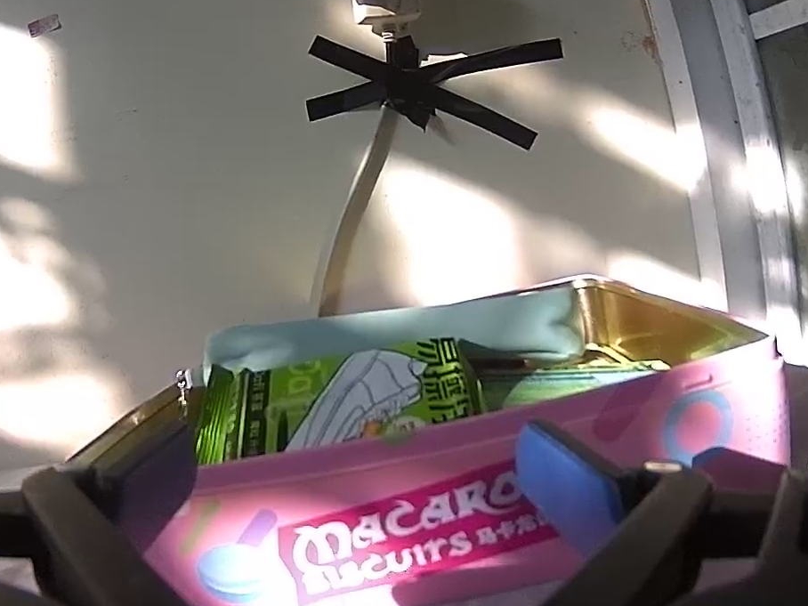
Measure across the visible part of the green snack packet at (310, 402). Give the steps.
True span ≈ 13.5 cm
Edge pixels: (200, 416), (476, 381)
Span in the image = √((476 − 200)² + (416 − 381)²) = 278 px
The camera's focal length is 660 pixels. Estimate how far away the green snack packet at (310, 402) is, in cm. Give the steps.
Depth = focal length × true span ÷ span in the image = 660 × 13.5 ÷ 278 = 32.1 cm
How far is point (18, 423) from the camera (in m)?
0.548
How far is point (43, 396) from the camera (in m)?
0.548
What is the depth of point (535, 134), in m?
0.567
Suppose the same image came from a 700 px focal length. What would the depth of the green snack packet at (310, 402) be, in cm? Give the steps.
Depth = focal length × true span ÷ span in the image = 700 × 13.5 ÷ 278 = 34.0 cm
